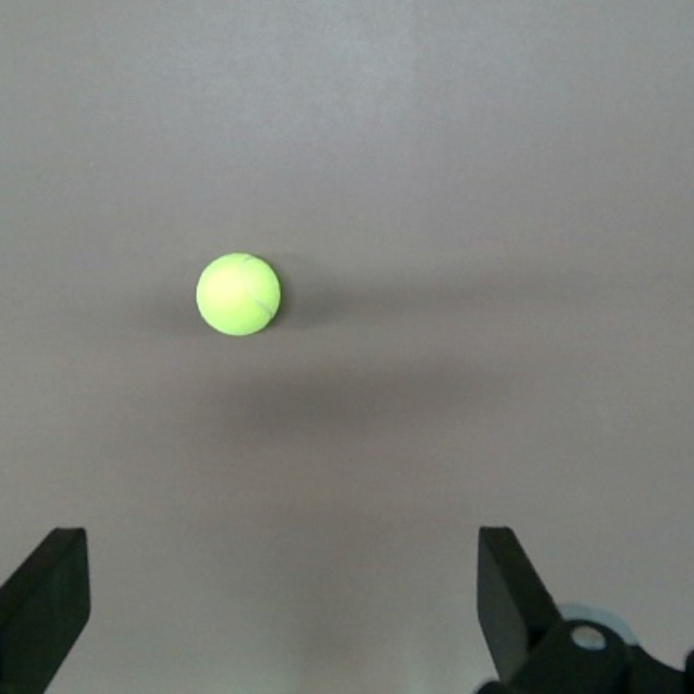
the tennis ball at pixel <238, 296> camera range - 504 mm
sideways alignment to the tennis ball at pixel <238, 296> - Left 57 mm
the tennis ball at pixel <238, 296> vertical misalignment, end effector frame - Up 28 mm
